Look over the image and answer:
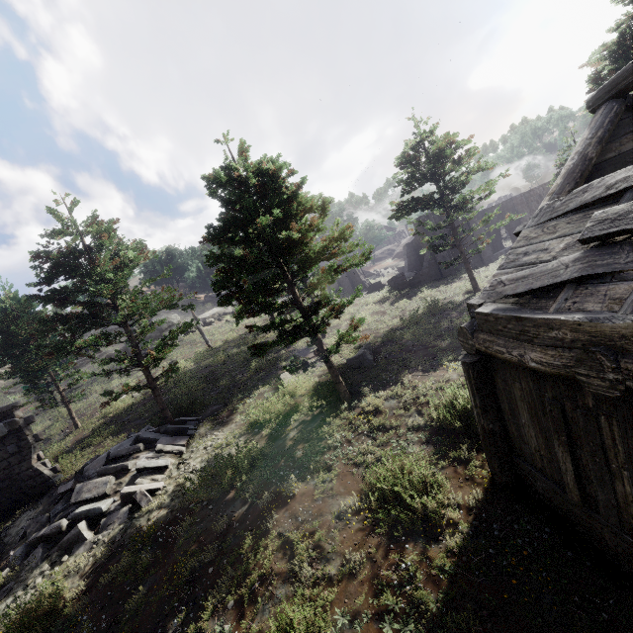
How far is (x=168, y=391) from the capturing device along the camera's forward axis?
21.9m

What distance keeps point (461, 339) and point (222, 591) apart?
6804 mm

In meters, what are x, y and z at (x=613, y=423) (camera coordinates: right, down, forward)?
(3.38, 1.22, 3.60)

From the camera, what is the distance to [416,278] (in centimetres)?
2853

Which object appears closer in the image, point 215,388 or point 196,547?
point 196,547

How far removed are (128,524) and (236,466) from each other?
3552 millimetres

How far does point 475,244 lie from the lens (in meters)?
30.1

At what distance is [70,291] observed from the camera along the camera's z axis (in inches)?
547

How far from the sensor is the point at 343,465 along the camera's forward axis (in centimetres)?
823

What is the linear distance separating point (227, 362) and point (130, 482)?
13.0 meters

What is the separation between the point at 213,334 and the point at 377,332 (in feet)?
88.0

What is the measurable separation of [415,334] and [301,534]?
1169cm

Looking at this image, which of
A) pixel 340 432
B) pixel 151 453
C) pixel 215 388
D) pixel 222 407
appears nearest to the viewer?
pixel 340 432

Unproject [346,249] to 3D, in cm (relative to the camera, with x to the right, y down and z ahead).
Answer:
(100, -221, 1050)

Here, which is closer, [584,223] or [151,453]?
[584,223]

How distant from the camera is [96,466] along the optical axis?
494 inches

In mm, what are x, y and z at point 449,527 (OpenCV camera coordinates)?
(2427, 3852, 5773)

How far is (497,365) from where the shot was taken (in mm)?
5371

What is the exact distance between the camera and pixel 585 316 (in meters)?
3.51

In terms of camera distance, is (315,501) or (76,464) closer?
(315,501)

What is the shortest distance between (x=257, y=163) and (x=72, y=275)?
30.7ft

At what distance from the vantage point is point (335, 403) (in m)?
11.2

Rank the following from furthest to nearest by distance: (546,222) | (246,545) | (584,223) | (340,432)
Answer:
1. (340,432)
2. (246,545)
3. (546,222)
4. (584,223)
